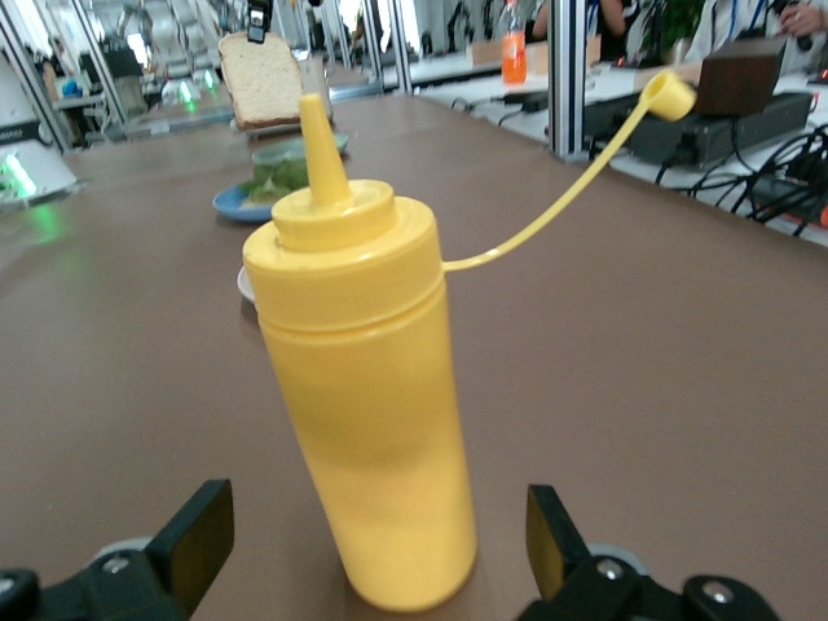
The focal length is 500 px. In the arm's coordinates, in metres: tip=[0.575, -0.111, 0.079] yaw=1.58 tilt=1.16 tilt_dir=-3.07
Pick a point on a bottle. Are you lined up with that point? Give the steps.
Bottle: pixel (346, 272)
Spot straight below the gripper: (384, 494)
Error right in the image ≈ 0.004 m
Error up in the image ≈ 0.007 m
Image right, in the arm's axes = (cos(yaw), sin(yaw)) = (cos(1.58), sin(1.58)) = (-0.009, 1.000)
Image up, in the arm's axes = (-sin(yaw), cos(yaw)) = (-1.000, -0.009)
Move = error right · image right + error up · image up = 0.004 · (-0.009, 1.000) + 0.007 · (-1.000, -0.009) = (-0.007, 0.004) m
New position = tip + move = (0.575, -0.111) + (-0.007, 0.004) = (0.568, -0.107) m
Length of the move = √((-0.007)² + 0.004²) = 0.008 m
Lined up (within 0.02 m)? 0.008 < 0.02, so yes
